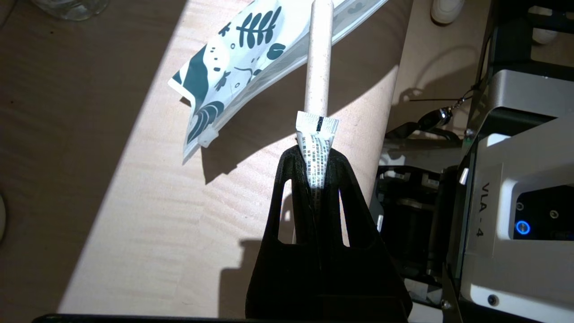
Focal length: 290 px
the spot at 569,258 depth value (mm) = 208
the spot at 566,149 depth value (mm) = 233
the spot at 530,118 depth value (mm) = 351
the spot at 572,156 depth value (mm) = 226
the spot at 242,118 depth value (mm) = 247
the spot at 540,181 depth value (mm) = 276
the spot at 352,135 ↔ the spot at 242,118 distance (mm) = 94
depth reading for the spot at 352,135 (mm) = 247
